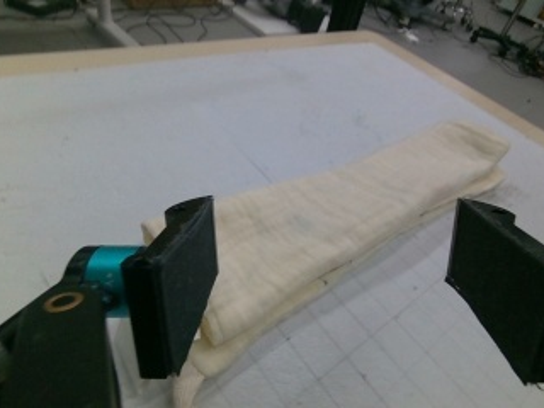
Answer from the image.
which one is more distant point <446, 77> or point <310, 242>
Answer in a sentence.
Answer:
Comparing point <446, 77> with point <310, 242>, the object at greater depth is point <446, 77>.
What is the Euclidean distance between point <96, 233> and point <439, 364> in cm? Answer in a sentence.
Answer:
The distance of point <96, 233> from point <439, 364> is about 19.8 centimeters.
When you look at this picture and think about how far things are from the camera, which would you say is nearer, point <522, 113> or point <439, 364>? Answer in a sentence.
Answer:
Of the two, point <522, 113> and point <439, 364>, the one nearest the camera is point <439, 364>.
What depth would a depth sensor at the camera report for point <96, 233> in cm? Answer in a sentence.
Answer:
In camera coordinates, point <96, 233> has a depth of 21.0 centimeters.
